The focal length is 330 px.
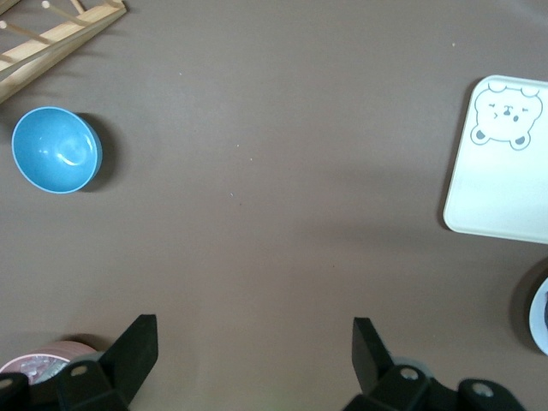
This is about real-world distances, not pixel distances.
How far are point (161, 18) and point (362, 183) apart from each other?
0.430 metres

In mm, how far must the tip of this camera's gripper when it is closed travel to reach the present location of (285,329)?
504

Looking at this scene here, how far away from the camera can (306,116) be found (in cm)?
56.1

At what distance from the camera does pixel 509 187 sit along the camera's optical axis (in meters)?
0.581

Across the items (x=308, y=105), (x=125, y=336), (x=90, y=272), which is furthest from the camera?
(x=90, y=272)

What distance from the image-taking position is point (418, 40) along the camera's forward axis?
21.15 inches

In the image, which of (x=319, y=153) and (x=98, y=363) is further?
(x=319, y=153)

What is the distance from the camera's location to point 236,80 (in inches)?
21.60

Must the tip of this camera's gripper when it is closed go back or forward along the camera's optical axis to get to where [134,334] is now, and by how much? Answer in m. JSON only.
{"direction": "back", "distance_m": 0.035}

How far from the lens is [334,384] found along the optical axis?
0.662 m

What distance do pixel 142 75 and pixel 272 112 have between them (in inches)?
8.81

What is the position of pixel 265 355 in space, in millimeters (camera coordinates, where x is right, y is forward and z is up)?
(-21, 649, -288)

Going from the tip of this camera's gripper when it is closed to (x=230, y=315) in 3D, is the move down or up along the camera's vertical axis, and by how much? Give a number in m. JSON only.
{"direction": "down", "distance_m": 0.140}

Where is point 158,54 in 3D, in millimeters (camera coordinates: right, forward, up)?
(-193, 541, 254)

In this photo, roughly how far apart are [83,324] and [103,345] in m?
0.057

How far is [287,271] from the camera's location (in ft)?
2.019

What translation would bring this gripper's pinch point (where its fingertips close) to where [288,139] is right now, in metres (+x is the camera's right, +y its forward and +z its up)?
(0.031, 0.404, 0.181)

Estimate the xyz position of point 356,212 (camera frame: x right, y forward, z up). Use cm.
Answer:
(14.3, 59.4, -0.6)

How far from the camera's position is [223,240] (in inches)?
23.74

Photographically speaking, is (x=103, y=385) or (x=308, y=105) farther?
(x=308, y=105)

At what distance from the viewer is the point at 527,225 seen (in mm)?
596

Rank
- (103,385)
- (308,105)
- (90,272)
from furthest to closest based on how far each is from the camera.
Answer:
(90,272) → (308,105) → (103,385)

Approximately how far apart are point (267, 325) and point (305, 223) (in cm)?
21.5

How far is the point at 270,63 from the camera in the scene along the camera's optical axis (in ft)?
1.784

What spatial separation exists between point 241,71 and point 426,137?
334 mm

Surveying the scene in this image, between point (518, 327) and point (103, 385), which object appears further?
point (518, 327)

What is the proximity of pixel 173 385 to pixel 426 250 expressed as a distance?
0.561m
